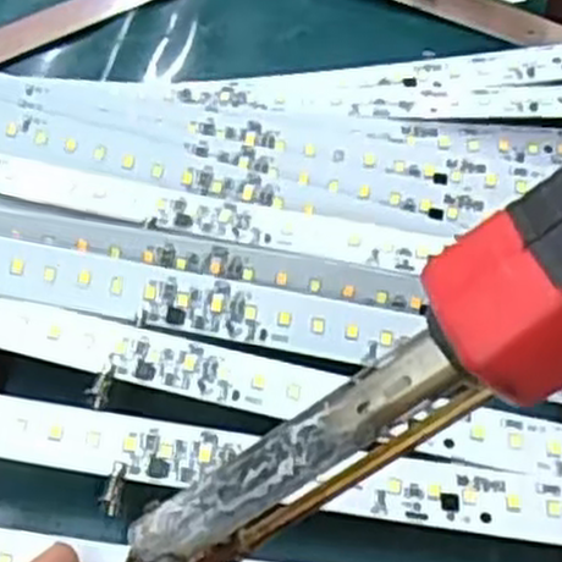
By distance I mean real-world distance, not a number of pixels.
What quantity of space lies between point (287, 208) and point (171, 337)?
5.7 centimetres

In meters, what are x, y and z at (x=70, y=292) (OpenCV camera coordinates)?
(-0.062, 0.003, 0.278)

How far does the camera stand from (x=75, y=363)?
27.0 cm

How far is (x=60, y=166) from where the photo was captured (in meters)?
0.302

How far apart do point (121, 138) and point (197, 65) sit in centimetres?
7.2

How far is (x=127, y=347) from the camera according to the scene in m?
0.274

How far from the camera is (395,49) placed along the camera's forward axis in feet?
1.192

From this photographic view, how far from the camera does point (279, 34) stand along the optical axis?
37.8cm

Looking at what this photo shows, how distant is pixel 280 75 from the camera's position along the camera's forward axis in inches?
13.91

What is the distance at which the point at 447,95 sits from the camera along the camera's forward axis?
13.49 inches

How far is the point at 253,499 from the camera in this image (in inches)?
8.16

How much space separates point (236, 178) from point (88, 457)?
10.3 cm

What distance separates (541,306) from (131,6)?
0.848 ft

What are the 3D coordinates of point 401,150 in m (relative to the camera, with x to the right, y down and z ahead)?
(0.040, -0.044, 0.327)

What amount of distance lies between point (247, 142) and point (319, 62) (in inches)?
2.47

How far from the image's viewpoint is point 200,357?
275 millimetres

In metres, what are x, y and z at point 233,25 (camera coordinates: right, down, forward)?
(-0.019, -0.103, 0.381)

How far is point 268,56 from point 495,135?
3.62 inches
